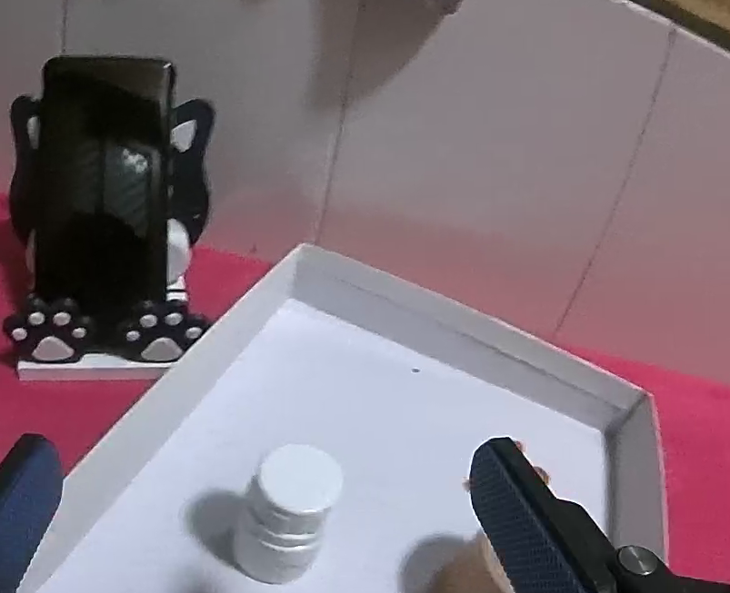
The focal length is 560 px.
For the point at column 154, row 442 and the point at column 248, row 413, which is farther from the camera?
The point at column 248, row 413.
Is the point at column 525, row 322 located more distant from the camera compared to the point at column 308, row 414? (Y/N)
Y.
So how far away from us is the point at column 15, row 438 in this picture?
About 22.2 cm.
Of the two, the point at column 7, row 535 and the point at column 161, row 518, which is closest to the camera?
The point at column 7, row 535.
